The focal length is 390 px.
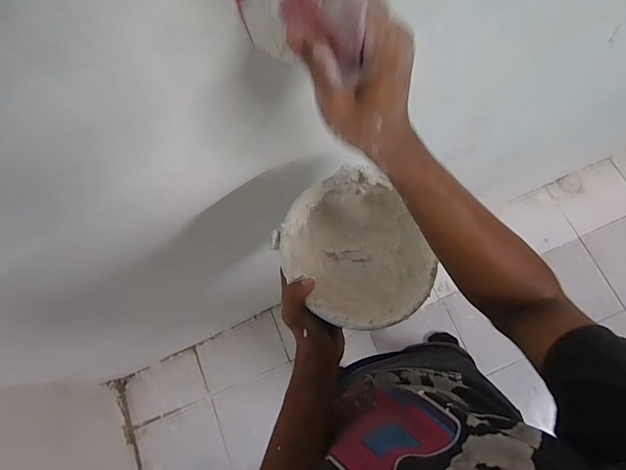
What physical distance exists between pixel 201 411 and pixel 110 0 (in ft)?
3.915

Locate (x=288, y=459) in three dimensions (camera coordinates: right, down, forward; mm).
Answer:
(-24, 232, 408)

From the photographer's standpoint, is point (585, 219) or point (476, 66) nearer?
point (585, 219)

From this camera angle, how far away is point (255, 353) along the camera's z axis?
134.5cm

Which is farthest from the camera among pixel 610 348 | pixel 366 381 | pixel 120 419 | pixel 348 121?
pixel 610 348

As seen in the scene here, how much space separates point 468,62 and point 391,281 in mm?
1396

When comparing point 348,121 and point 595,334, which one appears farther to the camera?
point 595,334

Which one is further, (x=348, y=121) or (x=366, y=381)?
(x=366, y=381)

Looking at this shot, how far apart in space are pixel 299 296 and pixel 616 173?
151.9 centimetres

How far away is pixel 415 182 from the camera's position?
312 millimetres

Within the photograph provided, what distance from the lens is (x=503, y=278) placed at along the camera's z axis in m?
0.354

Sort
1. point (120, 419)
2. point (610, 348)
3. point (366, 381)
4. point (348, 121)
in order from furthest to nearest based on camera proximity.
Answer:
point (610, 348)
point (120, 419)
point (366, 381)
point (348, 121)

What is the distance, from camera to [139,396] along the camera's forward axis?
1.338 meters

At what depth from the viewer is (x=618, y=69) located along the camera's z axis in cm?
132.7

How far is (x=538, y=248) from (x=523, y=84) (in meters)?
0.668

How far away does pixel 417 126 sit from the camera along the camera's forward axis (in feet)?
5.301

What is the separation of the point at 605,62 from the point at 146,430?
2.050m

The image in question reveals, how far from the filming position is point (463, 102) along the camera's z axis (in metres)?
1.591

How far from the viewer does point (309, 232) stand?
51.2 cm

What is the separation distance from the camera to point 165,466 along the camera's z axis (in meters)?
1.280

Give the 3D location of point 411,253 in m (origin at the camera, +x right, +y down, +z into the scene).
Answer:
(0.134, 0.025, 0.509)

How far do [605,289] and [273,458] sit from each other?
4.641ft

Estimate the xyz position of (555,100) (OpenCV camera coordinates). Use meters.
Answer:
(0.982, -0.543, 1.474)
